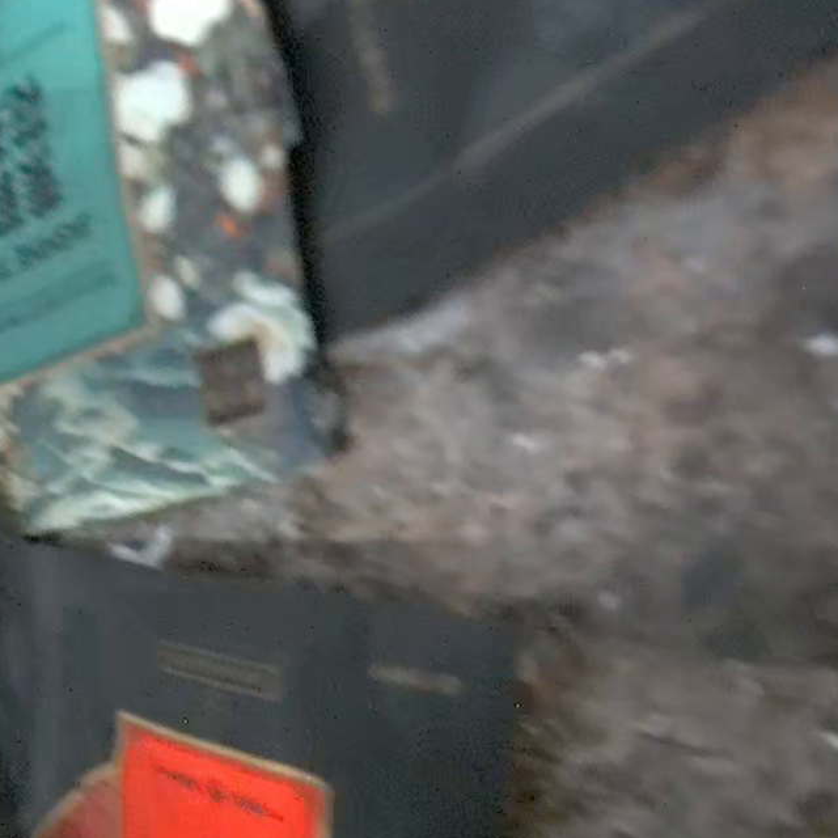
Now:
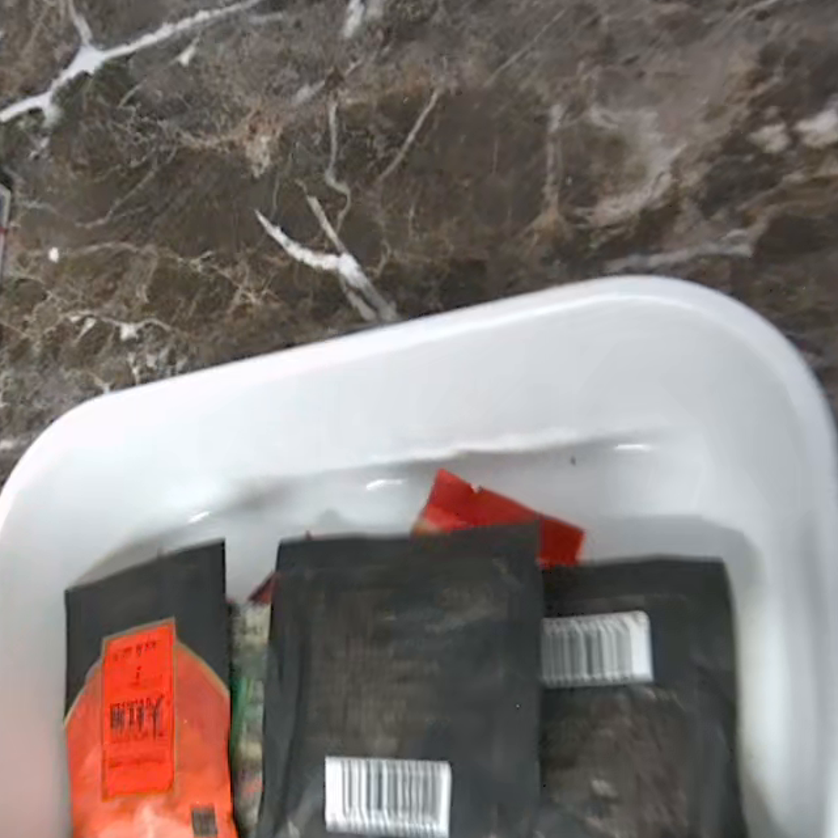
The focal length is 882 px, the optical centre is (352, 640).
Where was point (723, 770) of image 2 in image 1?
out of view
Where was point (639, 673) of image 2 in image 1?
out of view
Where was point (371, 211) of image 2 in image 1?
out of view
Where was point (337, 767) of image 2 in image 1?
out of view
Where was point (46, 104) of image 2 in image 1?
out of view
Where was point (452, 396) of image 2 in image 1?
out of view
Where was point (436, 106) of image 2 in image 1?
out of view
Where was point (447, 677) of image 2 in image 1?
out of view
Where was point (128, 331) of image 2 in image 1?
out of view
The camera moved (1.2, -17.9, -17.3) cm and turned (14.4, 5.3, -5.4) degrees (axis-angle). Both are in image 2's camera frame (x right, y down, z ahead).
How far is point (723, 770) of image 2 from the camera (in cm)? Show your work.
Match in image 1: out of view, so can't triangulate
Depth ≈ 22.6 cm
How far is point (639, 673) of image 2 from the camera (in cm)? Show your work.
Match in image 1: out of view, so can't triangulate
Depth ≈ 23.6 cm
